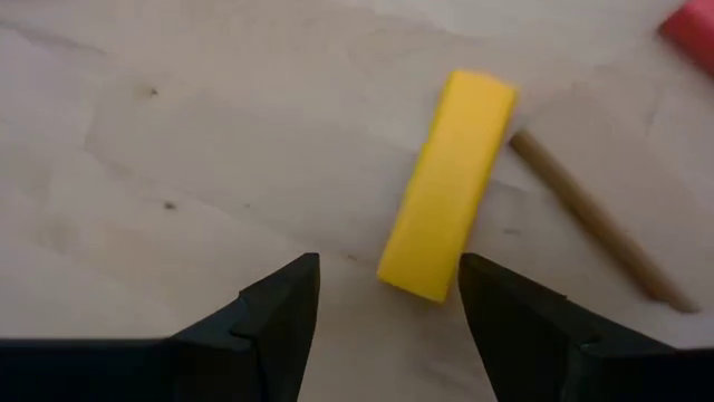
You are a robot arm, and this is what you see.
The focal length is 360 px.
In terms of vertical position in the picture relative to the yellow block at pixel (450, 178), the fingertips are further down.
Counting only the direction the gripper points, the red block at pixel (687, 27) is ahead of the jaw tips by 24mm.
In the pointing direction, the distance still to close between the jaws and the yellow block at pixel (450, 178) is 9mm.
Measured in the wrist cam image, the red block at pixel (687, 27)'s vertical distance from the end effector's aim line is 67mm up.
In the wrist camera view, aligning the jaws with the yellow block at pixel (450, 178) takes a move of 17mm to the right and 24mm up.
